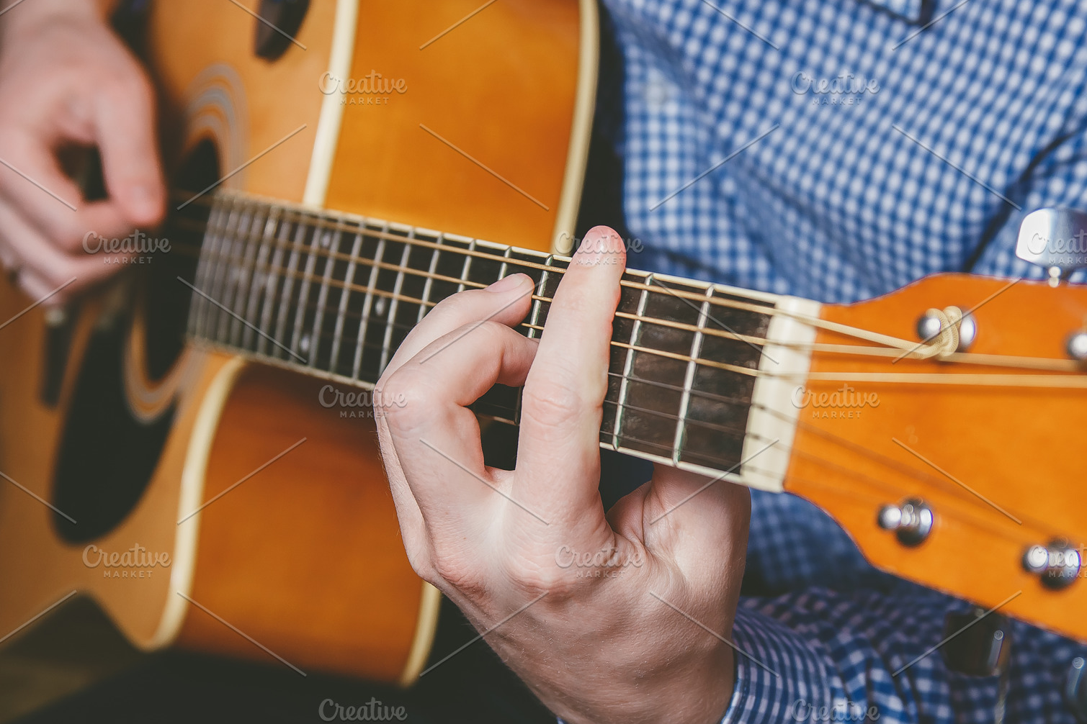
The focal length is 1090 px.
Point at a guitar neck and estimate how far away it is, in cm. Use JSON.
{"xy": [402, 271], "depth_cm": 34.6}
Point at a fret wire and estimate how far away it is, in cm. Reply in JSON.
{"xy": [689, 378], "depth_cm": 27.4}
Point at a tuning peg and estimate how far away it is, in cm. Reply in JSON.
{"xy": [1060, 241], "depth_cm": 23.4}
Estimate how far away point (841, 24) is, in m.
0.389
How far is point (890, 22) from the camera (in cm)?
37.8
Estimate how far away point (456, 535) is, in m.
0.305
